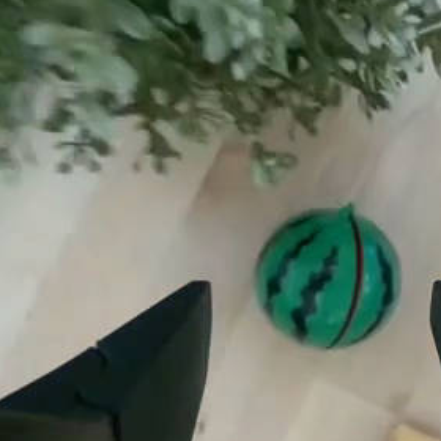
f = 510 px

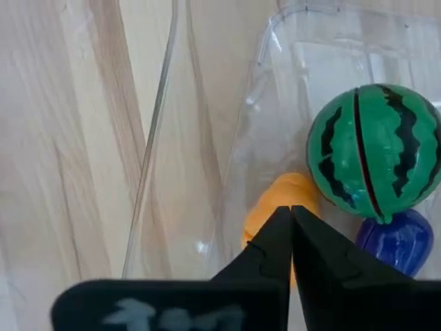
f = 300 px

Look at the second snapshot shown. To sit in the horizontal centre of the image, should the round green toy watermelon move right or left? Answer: Left
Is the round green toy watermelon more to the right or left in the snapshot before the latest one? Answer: Right
